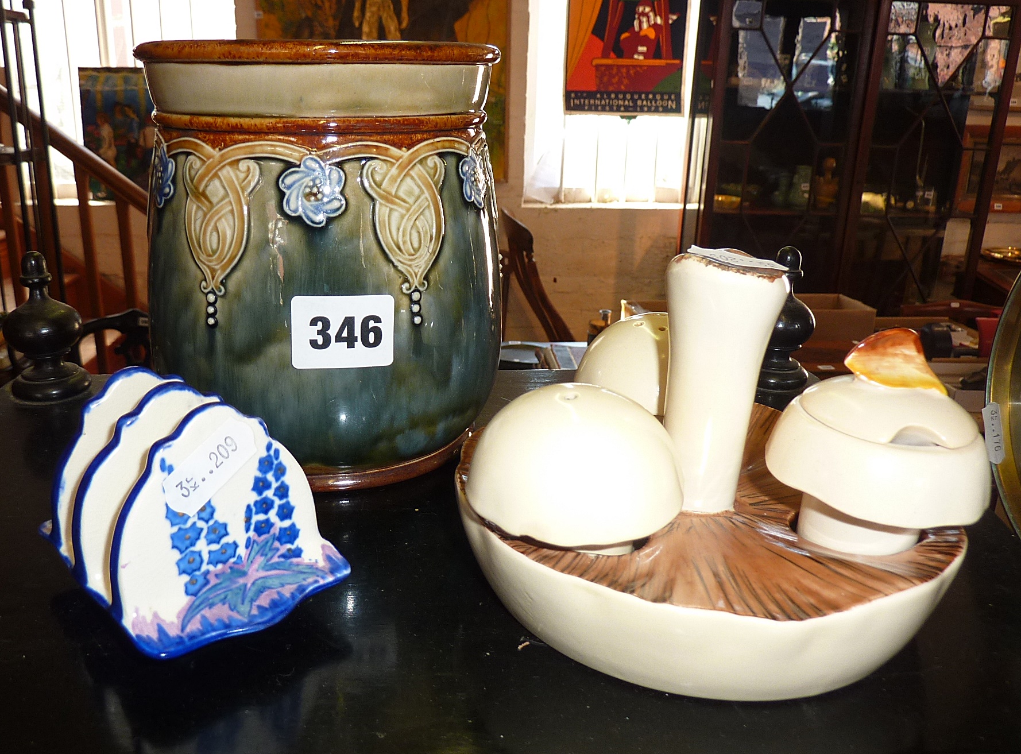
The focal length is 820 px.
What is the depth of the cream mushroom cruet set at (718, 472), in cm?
40.6
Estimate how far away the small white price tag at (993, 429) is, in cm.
52.1
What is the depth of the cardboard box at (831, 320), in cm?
205.9
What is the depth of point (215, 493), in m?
0.44
